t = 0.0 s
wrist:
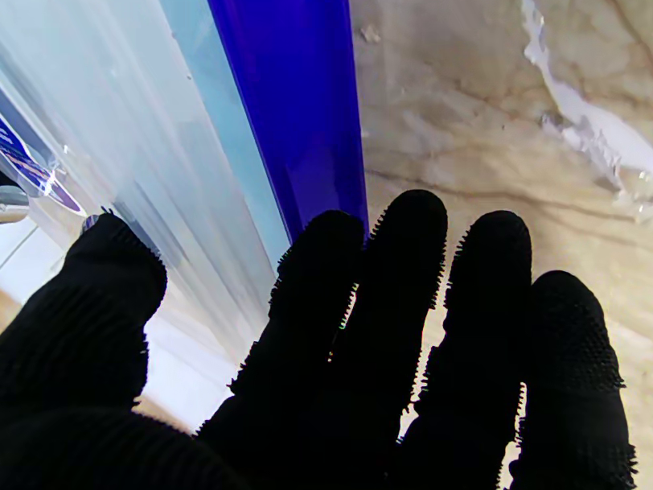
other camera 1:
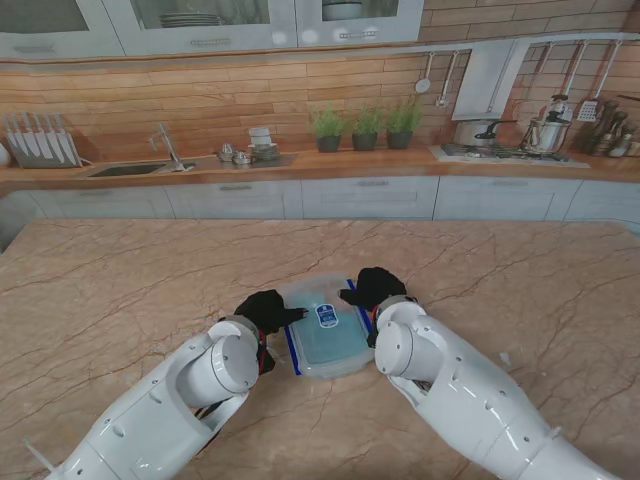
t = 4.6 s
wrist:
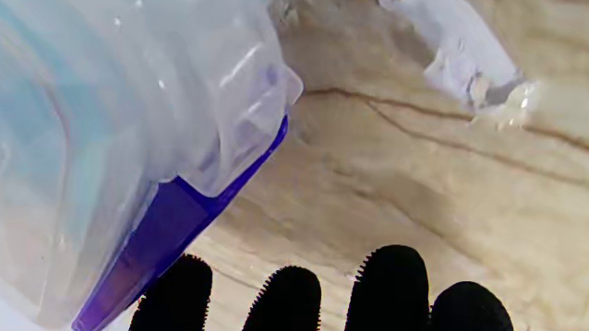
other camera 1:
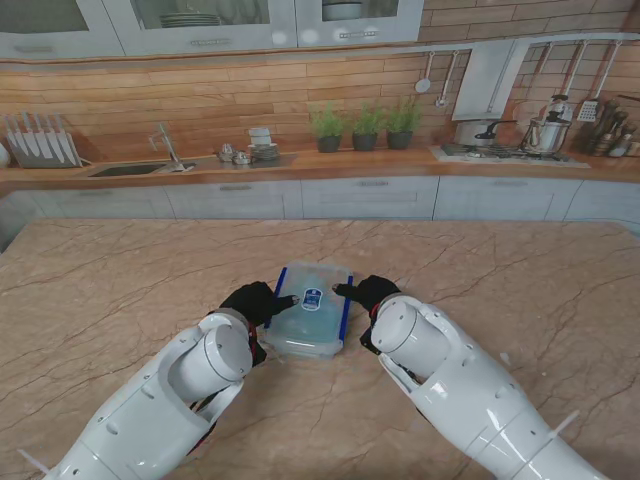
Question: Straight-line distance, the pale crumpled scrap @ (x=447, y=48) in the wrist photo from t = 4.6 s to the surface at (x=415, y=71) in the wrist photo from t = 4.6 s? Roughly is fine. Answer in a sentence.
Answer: A string stretched from the pale crumpled scrap @ (x=447, y=48) in the wrist photo from t = 4.6 s to the surface at (x=415, y=71) in the wrist photo from t = 4.6 s would measure 0.01 m.

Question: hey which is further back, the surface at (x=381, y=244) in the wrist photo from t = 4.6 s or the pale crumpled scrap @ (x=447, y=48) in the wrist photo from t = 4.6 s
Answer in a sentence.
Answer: Comparing the pale crumpled scrap @ (x=447, y=48) in the wrist photo from t = 4.6 s and the surface at (x=381, y=244) in the wrist photo from t = 4.6 s, the more distant object is the surface at (x=381, y=244) in the wrist photo from t = 4.6 s.

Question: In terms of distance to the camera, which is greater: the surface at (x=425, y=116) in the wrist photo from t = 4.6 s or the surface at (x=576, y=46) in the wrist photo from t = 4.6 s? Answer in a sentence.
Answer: Of the surface at (x=425, y=116) in the wrist photo from t = 4.6 s and the surface at (x=576, y=46) in the wrist photo from t = 4.6 s, the one with the larger depth is the surface at (x=425, y=116) in the wrist photo from t = 4.6 s.

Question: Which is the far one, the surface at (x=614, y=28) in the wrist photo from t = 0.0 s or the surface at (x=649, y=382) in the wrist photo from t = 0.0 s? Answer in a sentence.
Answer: Between the surface at (x=614, y=28) in the wrist photo from t = 0.0 s and the surface at (x=649, y=382) in the wrist photo from t = 0.0 s, the one lying at greater depth is the surface at (x=649, y=382) in the wrist photo from t = 0.0 s.

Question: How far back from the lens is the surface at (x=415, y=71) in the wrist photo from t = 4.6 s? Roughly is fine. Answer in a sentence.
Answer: The distance from the camera to the surface at (x=415, y=71) in the wrist photo from t = 4.6 s is 0.13 m.

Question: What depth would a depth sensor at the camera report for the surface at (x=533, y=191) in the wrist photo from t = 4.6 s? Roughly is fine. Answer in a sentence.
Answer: The distance from the camera to the surface at (x=533, y=191) in the wrist photo from t = 4.6 s is 0.14 m.

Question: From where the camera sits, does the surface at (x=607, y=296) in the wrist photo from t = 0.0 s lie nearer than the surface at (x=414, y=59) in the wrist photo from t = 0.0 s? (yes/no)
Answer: No

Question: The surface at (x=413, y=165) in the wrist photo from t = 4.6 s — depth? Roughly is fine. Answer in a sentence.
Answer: The depth of the surface at (x=413, y=165) in the wrist photo from t = 4.6 s is 0.15 m.

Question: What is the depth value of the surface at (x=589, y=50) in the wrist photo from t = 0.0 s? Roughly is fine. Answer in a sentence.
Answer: Relative to the camera, the surface at (x=589, y=50) in the wrist photo from t = 0.0 s sits at a depth of 0.09 m.

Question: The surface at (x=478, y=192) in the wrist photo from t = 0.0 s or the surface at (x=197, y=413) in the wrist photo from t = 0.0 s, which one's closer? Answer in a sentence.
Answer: For the surface at (x=197, y=413) in the wrist photo from t = 0.0 s versus the surface at (x=478, y=192) in the wrist photo from t = 0.0 s, closer to the camera is the surface at (x=478, y=192) in the wrist photo from t = 0.0 s.

